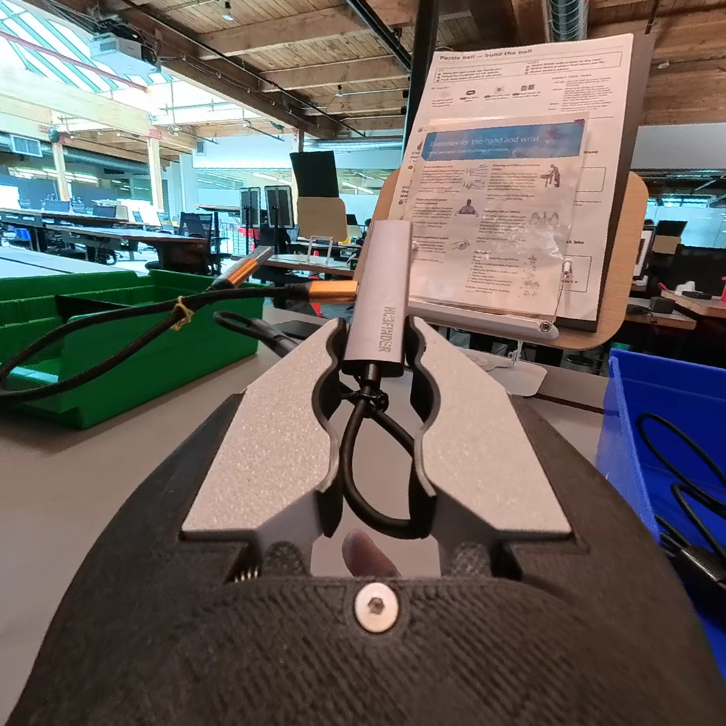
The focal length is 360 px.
Of the point at (154,29) and the point at (494,448), the one with the larger depth is the point at (154,29).
Of the point at (415,218) and the point at (429,435), the one nearer the lens is the point at (429,435).
The point at (488,181) lies at roughly 0.48 meters from the camera.
The 3D distance between the point at (6,392) and the point at (488,181) comes to 0.53 meters.
When the point at (156,59) and the point at (6,392) are compared by camera distance, the farther is the point at (156,59).
The distance from the point at (154,29) to the point at (415,218) is 6.52 meters.
Measured point to point, the point at (156,59) and the point at (494,448) are 6.07 meters apart.
